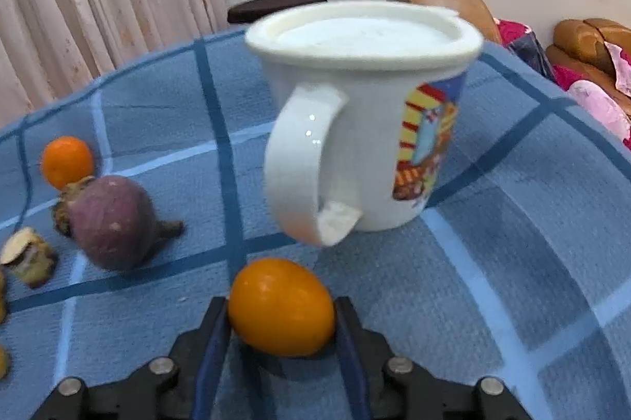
[request] Quick check: the small orange seen at (281, 306) wider than 5cm? True or false?
[reply] False
[request] Give me the range from the camera to the small orange seen at (281, 306). Answer in centimeters.
[reply] Approximately 10.3cm.
[request] depth of the white mug seen at (366, 122)
Answer in centimeters.
[reply] 10.2cm from the camera.
